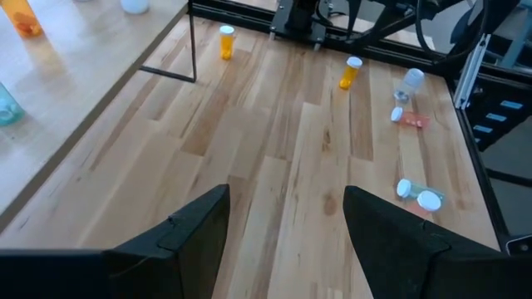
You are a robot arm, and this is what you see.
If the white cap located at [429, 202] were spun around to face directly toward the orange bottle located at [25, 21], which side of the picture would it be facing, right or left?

Left

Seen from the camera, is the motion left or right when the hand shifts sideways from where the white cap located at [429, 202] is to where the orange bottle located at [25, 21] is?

Left

